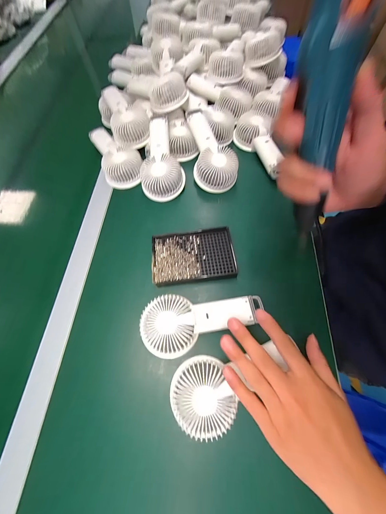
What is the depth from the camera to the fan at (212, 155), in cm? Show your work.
Opposite edges: (201, 111), (211, 193)
Physical span parallel to the image plane ≈ 17.4 cm
Apparent span = sqrt((211 - 201)^2 + (193 - 111)^2) = 83 px
Focal length ≈ 200 px
Distance = focal length * physical span / apparent span = 200 * 17.4 / 83 = 41.9 cm
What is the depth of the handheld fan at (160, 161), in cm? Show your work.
Opposite edges: (150, 121), (176, 198)
Physical span parallel to the image plane ≈ 16.6 cm
Apparent span = sqrt((176 - 150)^2 + (198 - 121)^2) = 81 px
Distance = focal length * physical span / apparent span = 200 * 16.6 / 81 = 41.0 cm
